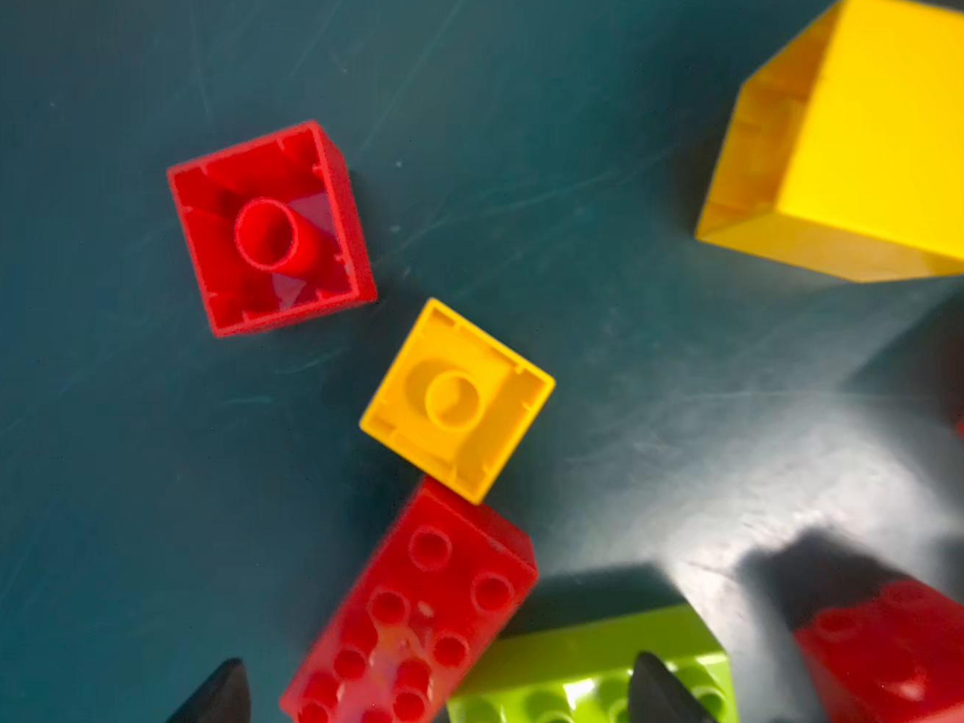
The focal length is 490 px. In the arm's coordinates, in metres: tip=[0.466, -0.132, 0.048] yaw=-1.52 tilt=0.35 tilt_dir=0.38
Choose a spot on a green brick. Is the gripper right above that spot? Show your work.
Green brick: pixel (541, 721)
Going straight down, the gripper lands at: (442, 616)
Error right in the picture: about 0.024 m
Error up in the picture: about -0.023 m
Picture right, in the arm's axes = (cos(yaw), sin(yaw)) = (cos(-1.52), sin(-1.52)) = (0.051, -0.999)
Picture up, in the arm's axes = (-sin(yaw), cos(yaw)) = (0.999, 0.051)
Move = error right * picture right + error up * picture up = 0.024 * (0.051, -0.999) + (-0.023) * (0.999, 0.051) = (-0.022, -0.025) m
Target = tip + move = (0.466, -0.132) + (-0.022, -0.025) = (0.444, -0.157) m
Length of the move = sqrt((-0.022)^2 + (-0.025)^2) = 0.033 m
Lined up (within 0.02 m)? 0.033 >= 0.02, so no
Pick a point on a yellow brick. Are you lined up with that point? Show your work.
Yellow brick: pixel (457, 401)
Going straight down, the gripper lands at: (442, 616)
Error right in the picture: about 0.003 m
Error up in the picture: about 0.046 m
Picture right, in the arm's axes = (cos(yaw), sin(yaw)) = (cos(-1.52), sin(-1.52)) = (0.051, -0.999)
Picture up, in the arm's axes = (-sin(yaw), cos(yaw)) = (0.999, 0.051)
Move = error right * picture right + error up * picture up = 0.003 * (0.051, -0.999) + 0.046 * (0.999, 0.051) = (0.046, -0.001) m
Target = tip + move = (0.466, -0.132) + (0.046, -0.001) = (0.512, -0.133) m
Length of the move = sqrt(0.046^2 + (-0.001)^2) = 0.046 m
Lined up (within 0.02 m)? 0.046 >= 0.02, so no
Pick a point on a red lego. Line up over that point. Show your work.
Red lego: pixel (268, 213)
Going straight down, the gripper lands at: (442, 616)
Error right in the picture: about -0.035 m
Error up in the picture: about 0.083 m
Picture right, in the arm's axes = (cos(yaw), sin(yaw)) = (cos(-1.52), sin(-1.52)) = (0.051, -0.999)
Picture up, in the arm's axes = (-sin(yaw), cos(yaw)) = (0.999, 0.051)
Move = error right * picture right + error up * picture up = -0.035 * (0.051, -0.999) + 0.083 * (0.999, 0.051) = (0.081, 0.039) m
Target = tip + move = (0.466, -0.132) + (0.081, 0.039) = (0.547, -0.093) m
Length of the move = sqrt(0.081^2 + 0.039^2) = 0.090 m
Lined up already (within 0.02 m)? 0.090 >= 0.02, so no
